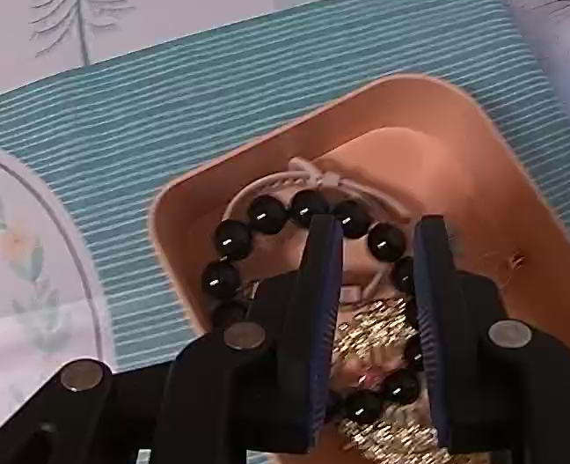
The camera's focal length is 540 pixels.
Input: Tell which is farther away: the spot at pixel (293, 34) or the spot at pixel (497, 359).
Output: the spot at pixel (293, 34)
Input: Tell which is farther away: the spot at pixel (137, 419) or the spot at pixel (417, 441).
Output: the spot at pixel (417, 441)
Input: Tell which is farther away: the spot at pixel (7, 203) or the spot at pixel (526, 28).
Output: the spot at pixel (526, 28)
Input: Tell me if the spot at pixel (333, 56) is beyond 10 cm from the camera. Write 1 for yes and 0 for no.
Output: 1
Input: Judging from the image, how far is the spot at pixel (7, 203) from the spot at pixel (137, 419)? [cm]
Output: 20.3 cm
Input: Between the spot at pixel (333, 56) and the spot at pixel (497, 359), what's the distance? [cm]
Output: 20.1 cm
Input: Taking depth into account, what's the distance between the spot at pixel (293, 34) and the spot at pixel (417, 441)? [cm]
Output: 19.4 cm
